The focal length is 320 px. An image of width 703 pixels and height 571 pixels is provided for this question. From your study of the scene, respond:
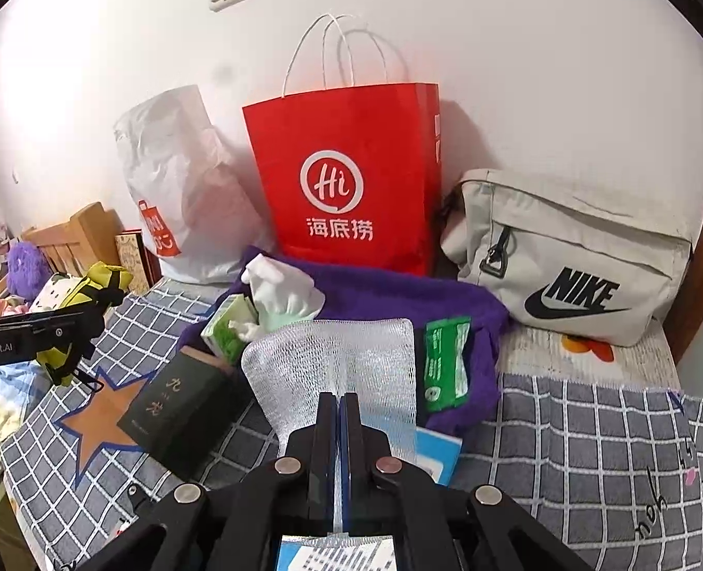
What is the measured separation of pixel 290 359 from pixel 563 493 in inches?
10.50

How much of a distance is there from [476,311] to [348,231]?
0.628 ft

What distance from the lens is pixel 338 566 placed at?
0.457 ft

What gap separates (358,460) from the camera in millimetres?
78

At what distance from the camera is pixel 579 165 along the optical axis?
346 millimetres

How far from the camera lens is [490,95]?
34.8 centimetres

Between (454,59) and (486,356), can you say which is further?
(454,59)

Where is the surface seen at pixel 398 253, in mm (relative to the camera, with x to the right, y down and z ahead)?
(60, -41, 408)

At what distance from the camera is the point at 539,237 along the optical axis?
1.020 ft

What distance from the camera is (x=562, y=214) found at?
11.67 inches

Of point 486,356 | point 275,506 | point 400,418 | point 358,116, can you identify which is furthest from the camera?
point 358,116

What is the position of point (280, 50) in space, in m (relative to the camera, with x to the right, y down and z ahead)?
(-0.105, -0.377, 0.397)

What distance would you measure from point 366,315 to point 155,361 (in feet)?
0.997

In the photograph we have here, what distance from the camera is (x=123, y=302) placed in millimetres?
481

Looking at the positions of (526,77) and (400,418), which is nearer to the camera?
(400,418)

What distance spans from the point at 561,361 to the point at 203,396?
15.40 inches

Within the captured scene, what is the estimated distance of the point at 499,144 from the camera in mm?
384

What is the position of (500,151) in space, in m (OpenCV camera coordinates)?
(0.210, -0.193, 0.389)

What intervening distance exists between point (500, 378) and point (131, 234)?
0.961 metres

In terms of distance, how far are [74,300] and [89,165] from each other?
89.4 cm

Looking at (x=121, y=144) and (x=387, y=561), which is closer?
(x=387, y=561)

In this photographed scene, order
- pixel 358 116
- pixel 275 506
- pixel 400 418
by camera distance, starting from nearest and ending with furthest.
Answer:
pixel 275 506 < pixel 400 418 < pixel 358 116

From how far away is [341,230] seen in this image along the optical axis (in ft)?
1.386
